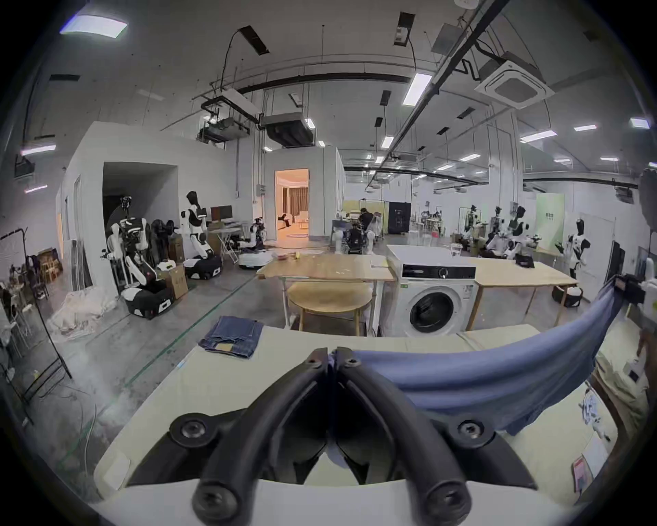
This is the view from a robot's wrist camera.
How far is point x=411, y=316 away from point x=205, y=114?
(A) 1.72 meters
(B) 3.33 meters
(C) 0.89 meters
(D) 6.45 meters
D
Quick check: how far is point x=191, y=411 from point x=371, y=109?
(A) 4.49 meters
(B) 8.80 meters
B
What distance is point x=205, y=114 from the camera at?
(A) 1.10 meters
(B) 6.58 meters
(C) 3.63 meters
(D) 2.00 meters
C
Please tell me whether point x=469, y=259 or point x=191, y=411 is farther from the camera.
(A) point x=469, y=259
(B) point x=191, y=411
A
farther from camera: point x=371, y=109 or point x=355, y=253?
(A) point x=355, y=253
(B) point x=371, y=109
B
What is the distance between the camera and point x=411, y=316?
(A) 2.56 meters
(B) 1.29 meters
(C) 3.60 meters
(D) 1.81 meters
B
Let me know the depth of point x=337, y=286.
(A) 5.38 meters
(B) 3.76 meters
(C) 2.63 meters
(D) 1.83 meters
D
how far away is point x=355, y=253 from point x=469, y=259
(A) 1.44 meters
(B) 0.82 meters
A
